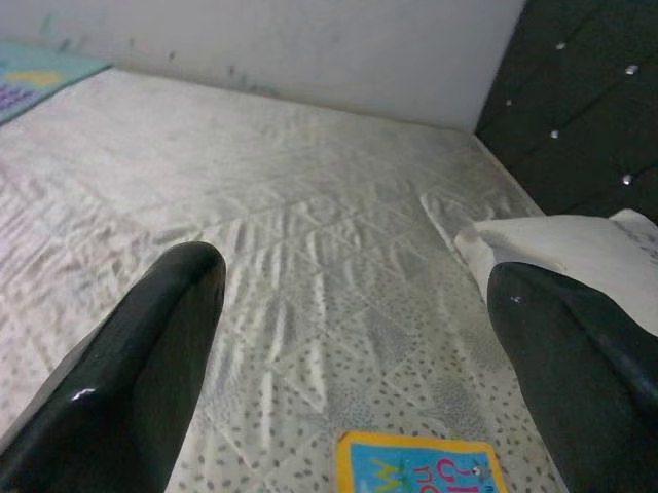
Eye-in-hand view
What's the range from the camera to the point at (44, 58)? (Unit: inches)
47.9
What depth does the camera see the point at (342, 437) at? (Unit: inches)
18.0
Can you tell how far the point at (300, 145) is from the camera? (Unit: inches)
42.8
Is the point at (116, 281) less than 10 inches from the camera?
No.
